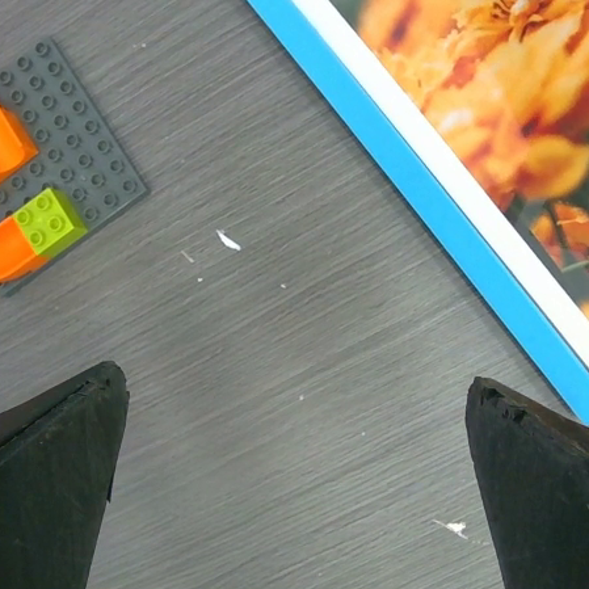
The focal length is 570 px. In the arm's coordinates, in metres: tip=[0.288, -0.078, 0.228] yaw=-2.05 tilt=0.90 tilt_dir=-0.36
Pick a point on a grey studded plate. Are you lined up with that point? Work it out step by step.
Grey studded plate: at (67, 125)
Going straight down, the gripper lands at: (351, 351)
Gap right in the picture: about -0.189 m
Gap up in the picture: about 0.150 m
Picture right, in the arm's axes = (cos(yaw), sin(yaw)) = (cos(-2.05), sin(-2.05)) = (-0.461, -0.887)
Picture up, in the arm's axes = (-sin(yaw), cos(yaw)) = (0.887, -0.461)
Move = gap right * picture right + gap up * picture up = -0.189 * (-0.461, -0.887) + 0.150 * (0.887, -0.461) = (0.220, 0.098) m
Goal = tip + move = (0.288, -0.078) + (0.220, 0.098) = (0.508, 0.020) m
Length of the move = sqrt(0.220^2 + 0.098^2) = 0.241 m
Lined up (within 0.02 m)? 0.241 >= 0.02, so no
